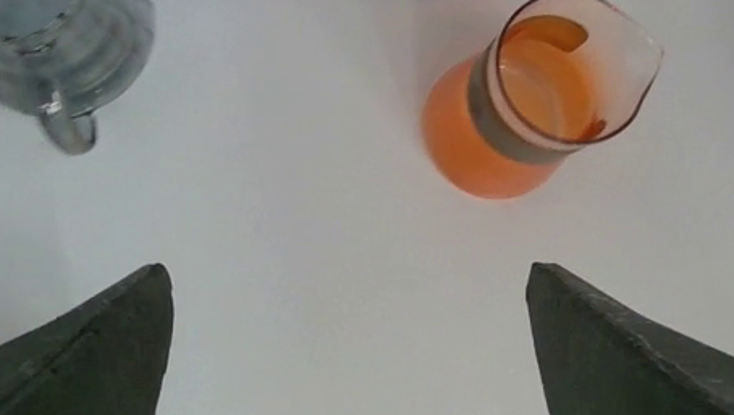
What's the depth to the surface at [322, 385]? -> Its depth is about 409 millimetres.
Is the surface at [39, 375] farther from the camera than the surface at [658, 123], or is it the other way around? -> The surface at [658, 123] is the farther one.
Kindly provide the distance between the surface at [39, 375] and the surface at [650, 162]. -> It's about 427 millimetres.
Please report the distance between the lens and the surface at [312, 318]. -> It's about 413 millimetres away.
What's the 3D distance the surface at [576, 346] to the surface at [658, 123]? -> I get 374 millimetres.
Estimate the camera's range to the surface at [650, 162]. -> Somewhere near 448 millimetres.
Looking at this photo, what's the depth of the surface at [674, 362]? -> About 91 millimetres.
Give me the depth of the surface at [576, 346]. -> Roughly 121 millimetres.
